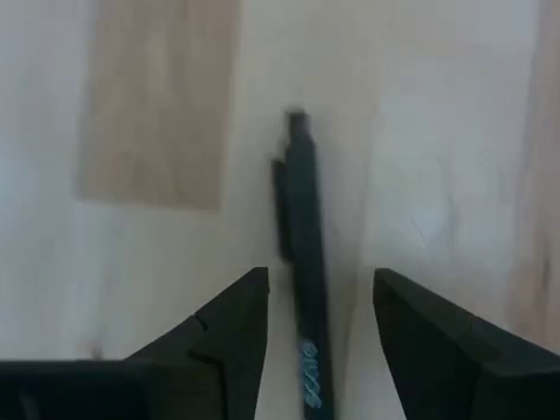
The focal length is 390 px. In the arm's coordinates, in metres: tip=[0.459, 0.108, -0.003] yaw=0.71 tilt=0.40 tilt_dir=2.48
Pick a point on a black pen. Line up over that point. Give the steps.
Black pen: at (307, 250)
Going straight down, the gripper lands at: (322, 280)
Error right in the image ≈ -0.004 m
Error up in the image ≈ 0.009 m
Image right, in the arm's axes = (cos(yaw), sin(yaw)) = (cos(0.71), sin(0.71)) = (0.758, 0.652)
Image up, in the arm's axes = (-sin(yaw), cos(yaw)) = (-0.652, 0.758)
Move = error right · image right + error up · image up = -0.004 · (0.758, 0.652) + 0.009 · (-0.652, 0.758) = (-0.009, 0.004) m
New position = tip + move = (0.459, 0.108) + (-0.009, 0.004) = (0.450, 0.112) m
Length of the move = √((-0.009)² + 0.004²) = 0.010 m
Lined up to begin with (within 0.02 m)? 0.010 < 0.02, so yes
